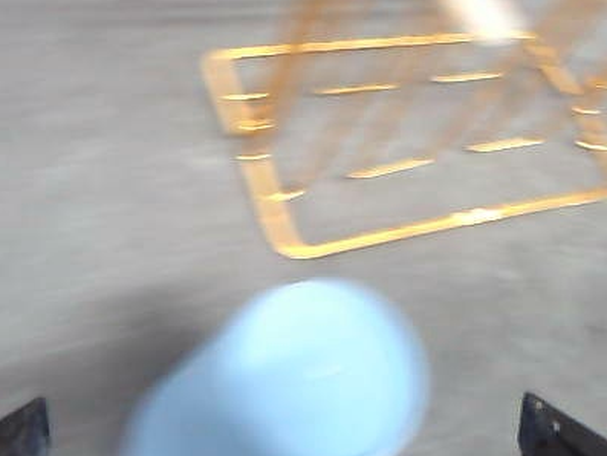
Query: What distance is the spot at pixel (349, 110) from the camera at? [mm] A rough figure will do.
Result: 399 millimeters
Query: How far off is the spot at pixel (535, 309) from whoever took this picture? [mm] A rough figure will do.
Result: 370 millimeters
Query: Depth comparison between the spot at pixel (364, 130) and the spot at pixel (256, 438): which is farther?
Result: the spot at pixel (364, 130)
